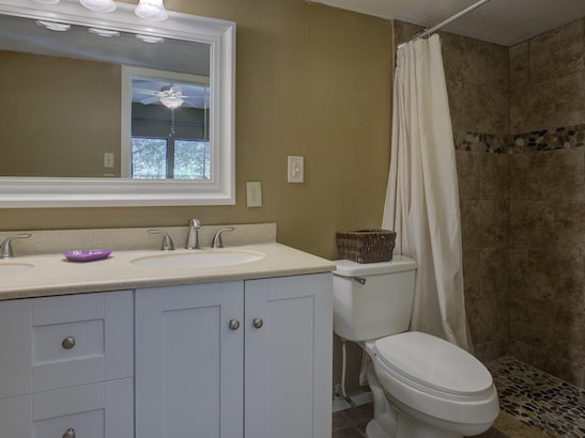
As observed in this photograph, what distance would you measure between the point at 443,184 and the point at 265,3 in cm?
121

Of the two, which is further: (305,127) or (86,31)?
(305,127)

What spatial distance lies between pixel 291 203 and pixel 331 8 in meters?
1.01

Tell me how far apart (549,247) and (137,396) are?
91.7 inches

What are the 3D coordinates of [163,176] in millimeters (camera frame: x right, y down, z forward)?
(-564, -183, 1543)

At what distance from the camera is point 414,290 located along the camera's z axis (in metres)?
1.75

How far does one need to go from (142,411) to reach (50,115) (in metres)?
1.15

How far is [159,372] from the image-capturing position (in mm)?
1026

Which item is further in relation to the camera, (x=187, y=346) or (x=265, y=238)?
(x=265, y=238)

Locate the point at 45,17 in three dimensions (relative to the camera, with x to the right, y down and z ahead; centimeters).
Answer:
(-95, -77, 135)

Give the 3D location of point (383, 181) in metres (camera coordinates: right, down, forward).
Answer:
(0.49, -0.21, 1.97)

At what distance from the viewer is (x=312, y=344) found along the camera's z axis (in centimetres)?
123

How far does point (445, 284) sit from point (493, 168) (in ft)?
3.28

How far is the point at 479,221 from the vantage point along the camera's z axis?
2.27 m

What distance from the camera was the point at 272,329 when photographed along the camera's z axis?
1170mm

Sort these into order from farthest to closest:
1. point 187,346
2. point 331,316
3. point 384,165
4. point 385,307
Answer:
point 384,165
point 385,307
point 331,316
point 187,346

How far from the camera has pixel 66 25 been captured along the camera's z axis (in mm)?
1385

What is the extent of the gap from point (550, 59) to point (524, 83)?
0.58 ft

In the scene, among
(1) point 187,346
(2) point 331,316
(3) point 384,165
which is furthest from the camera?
(3) point 384,165

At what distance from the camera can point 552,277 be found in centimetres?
218

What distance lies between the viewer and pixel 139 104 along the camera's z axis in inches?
59.1

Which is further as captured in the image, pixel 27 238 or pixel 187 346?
pixel 27 238

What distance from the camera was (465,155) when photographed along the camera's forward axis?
7.25 feet
